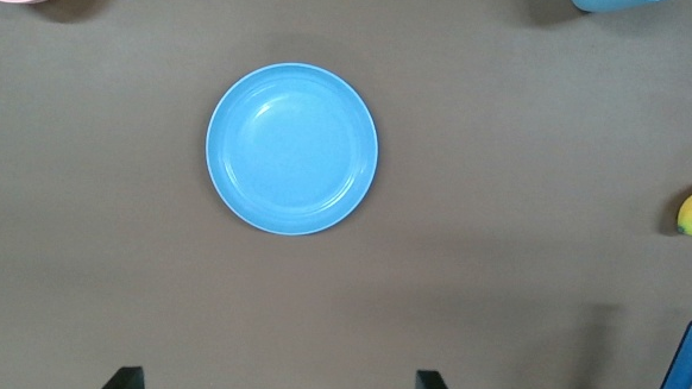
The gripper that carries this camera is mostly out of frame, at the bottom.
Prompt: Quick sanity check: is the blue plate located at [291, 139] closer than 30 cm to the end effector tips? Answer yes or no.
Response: no

